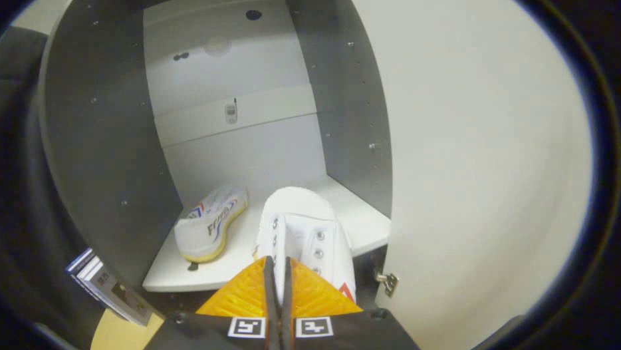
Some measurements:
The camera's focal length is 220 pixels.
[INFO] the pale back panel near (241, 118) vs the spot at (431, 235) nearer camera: The spot at (431, 235).
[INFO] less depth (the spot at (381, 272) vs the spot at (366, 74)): The spot at (366, 74).
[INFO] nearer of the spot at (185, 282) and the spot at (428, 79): The spot at (428, 79).
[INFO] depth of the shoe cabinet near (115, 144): 204 mm.
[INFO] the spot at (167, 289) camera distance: 182 mm.
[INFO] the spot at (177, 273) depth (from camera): 203 mm.
